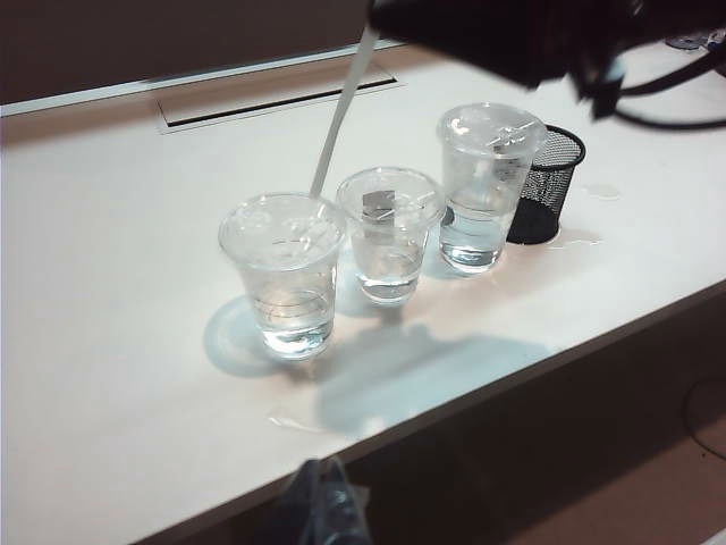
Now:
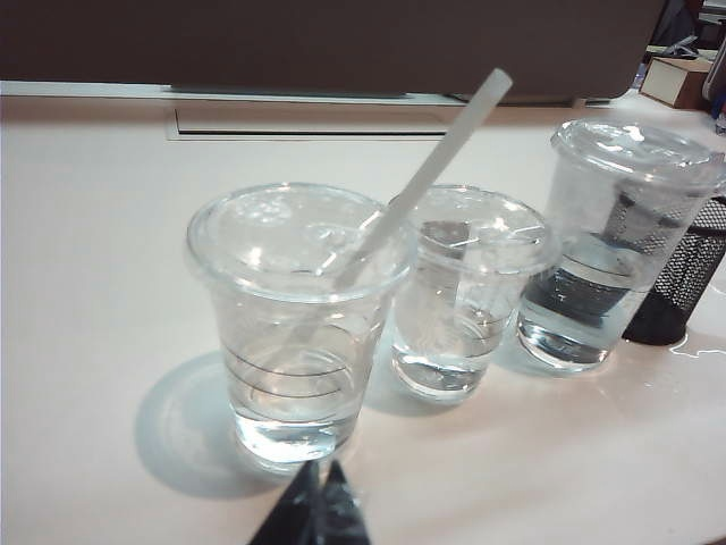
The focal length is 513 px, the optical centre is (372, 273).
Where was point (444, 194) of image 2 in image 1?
[371, 175]
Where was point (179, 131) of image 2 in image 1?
[168, 123]
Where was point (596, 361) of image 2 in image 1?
[490, 262]
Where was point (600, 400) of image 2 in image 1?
[492, 288]
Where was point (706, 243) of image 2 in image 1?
[551, 175]
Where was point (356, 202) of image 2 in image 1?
[309, 201]
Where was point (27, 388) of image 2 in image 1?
[132, 337]
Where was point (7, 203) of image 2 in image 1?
[63, 213]
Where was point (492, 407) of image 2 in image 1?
[422, 303]
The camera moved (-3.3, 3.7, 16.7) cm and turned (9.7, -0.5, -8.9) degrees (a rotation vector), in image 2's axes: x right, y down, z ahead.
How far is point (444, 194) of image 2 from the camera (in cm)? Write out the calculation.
Match in image 1: (371, 175)
Lens distortion: small
With the camera's turn undone = (371, 175) rotated by (-9.7, 0.5, 8.9) degrees = (384, 264)
Shift in y = 264 - 194 = 70 px
Pixels from centre = 264 - 273 = -9 px
Depth = (focal length · move down - pixels from centre · move ahead) / shift = (513 · 3.7 - (-9) · 16.7) / 70 = (1898.1 - (-150.3)) / 70 = 2048.4 / 70 = 29.3 cm
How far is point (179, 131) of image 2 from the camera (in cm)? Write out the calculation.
Match in image 1: (168, 123)
Lens distortion: small
With the camera's turn undone = (168, 123) rotated by (-9.7, 0.5, 8.9) degrees = (199, 186)
Shift in y = 186 - 131 = 55 px
Pixels from centre = 186 - 273 = -87 px
Depth = (focal length · move down - pixels from centre · move ahead) / shift = (513 · 3.7 - (-87) · 16.7) / 55 = (1898.1 - (-1452.9)) / 55 = 3351 / 55 = 60.9 cm
